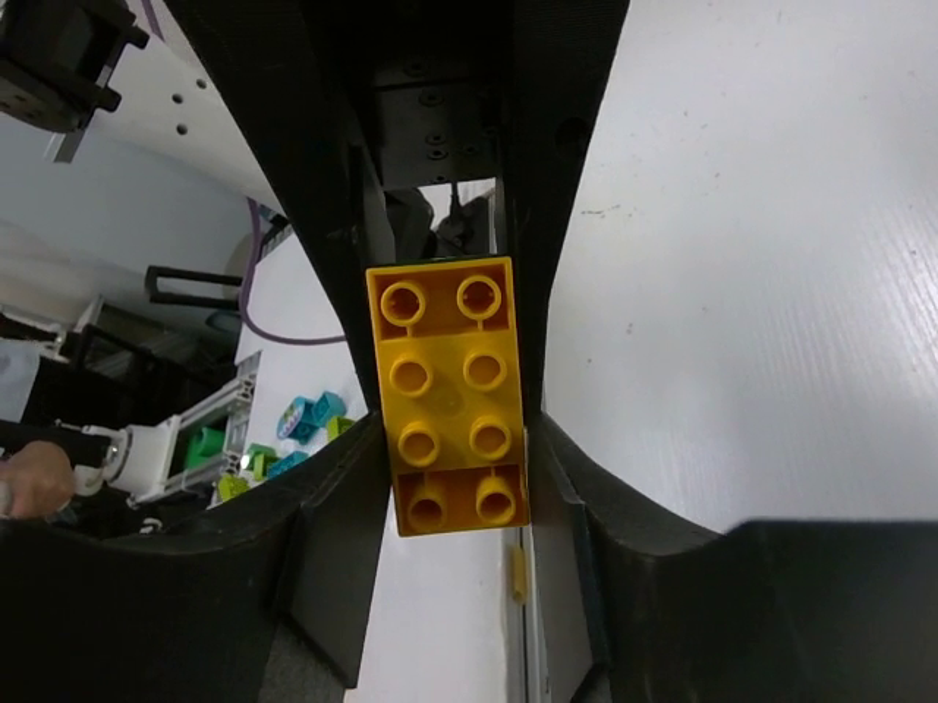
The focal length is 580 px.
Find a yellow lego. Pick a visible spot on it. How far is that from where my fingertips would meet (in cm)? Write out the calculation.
Where the fingertips would meet: pixel (459, 421), depth ≈ 14.9 cm
Yellow lego: pixel (441, 315), depth ≈ 12.7 cm
Ahead = object depth − fingertip depth = 12.7 − 14.9 = -2.2 cm
Right of the fingertips ≈ -0.3 cm
Down from the fingertips ≈ -2.6 cm
Straight-line distance = √(ahead² + right² + down²) = √((-2.2)² + (-0.3)² + (-2.6)²) = 3.4 cm
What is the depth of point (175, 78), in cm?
37.5
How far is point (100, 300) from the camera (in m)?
2.719
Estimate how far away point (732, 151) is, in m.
0.427
